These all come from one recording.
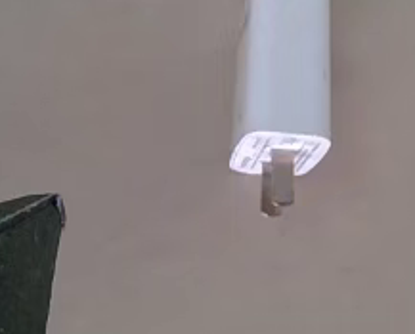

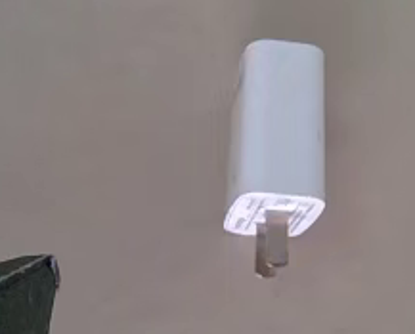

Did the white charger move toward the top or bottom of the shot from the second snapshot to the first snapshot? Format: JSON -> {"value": "top"}
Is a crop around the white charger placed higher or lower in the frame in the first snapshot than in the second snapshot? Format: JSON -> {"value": "higher"}
